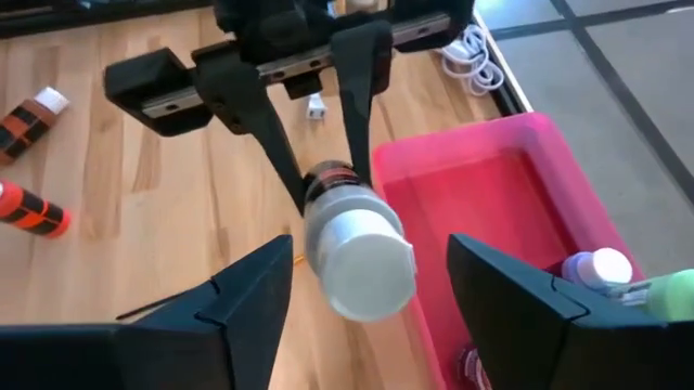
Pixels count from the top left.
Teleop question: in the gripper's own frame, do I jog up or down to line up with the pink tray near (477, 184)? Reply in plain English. Move the gripper down.
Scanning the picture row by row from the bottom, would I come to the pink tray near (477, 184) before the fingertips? No.
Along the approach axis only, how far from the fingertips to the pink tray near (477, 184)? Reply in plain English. 270 mm.
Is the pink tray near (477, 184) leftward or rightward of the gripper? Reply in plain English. Confirmed: right.
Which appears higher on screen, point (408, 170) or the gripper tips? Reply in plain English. In the frame, point (408, 170) appears higher than the gripper tips.
